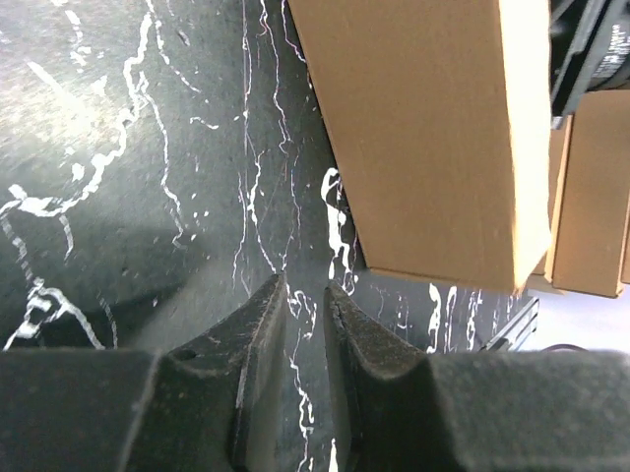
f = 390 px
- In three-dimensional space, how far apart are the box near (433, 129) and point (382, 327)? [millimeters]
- About 112 mm apart.
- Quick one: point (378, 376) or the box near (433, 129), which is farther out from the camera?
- The box near (433, 129) is the more distant one.
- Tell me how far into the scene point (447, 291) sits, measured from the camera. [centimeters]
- 37 cm or so.
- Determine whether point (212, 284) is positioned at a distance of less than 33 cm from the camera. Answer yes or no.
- Yes
